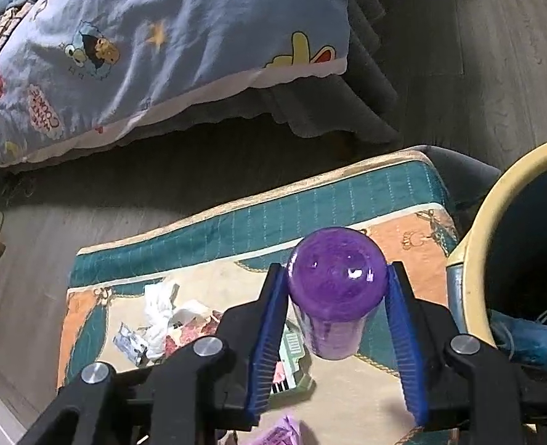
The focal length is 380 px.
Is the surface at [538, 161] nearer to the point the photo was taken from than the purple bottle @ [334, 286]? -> no
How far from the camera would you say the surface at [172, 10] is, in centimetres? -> 43.9 centimetres.
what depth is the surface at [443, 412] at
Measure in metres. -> The depth is 0.064 metres.
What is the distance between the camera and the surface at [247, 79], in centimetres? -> Looks like 44.5 centimetres.
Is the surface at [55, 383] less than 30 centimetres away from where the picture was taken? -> no
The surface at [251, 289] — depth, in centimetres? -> Close to 36.8 centimetres.
